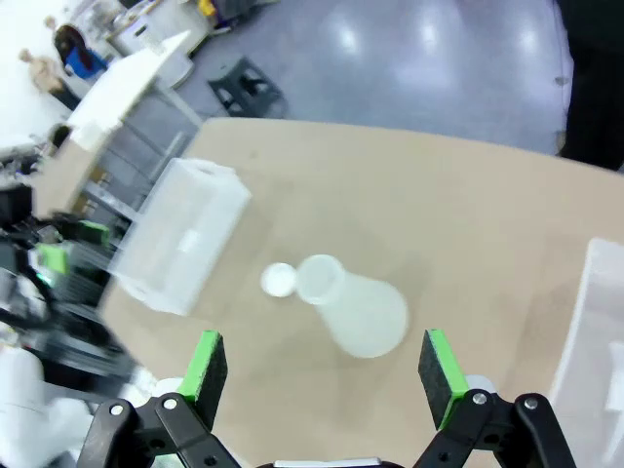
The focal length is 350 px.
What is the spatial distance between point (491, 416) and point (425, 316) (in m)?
0.350

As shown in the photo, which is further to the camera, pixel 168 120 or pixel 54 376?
pixel 168 120

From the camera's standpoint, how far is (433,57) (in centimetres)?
194.7

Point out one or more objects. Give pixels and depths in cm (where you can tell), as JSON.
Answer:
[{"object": "small round white cap", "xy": [278, 279], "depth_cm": 54.8}, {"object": "white mesh basket", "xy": [180, 235]}]

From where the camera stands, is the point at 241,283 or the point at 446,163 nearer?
the point at 446,163

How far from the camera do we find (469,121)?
1.630 meters

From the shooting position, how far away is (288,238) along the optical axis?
583 millimetres

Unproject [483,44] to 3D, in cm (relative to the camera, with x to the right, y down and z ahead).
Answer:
(108.2, -124.7, 182.2)

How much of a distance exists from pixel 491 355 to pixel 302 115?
210.0 cm

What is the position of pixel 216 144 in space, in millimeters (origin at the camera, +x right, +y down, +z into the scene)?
(-233, -230, 812)

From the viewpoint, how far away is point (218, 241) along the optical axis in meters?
0.635

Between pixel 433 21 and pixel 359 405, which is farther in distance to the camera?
pixel 433 21

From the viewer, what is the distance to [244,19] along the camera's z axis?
3.683m

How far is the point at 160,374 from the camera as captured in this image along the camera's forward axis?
1.912 feet

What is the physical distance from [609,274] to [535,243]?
0.370 ft

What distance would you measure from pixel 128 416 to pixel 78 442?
0.670 metres

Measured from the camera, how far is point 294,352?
48.7 cm

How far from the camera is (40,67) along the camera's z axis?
2.973 metres
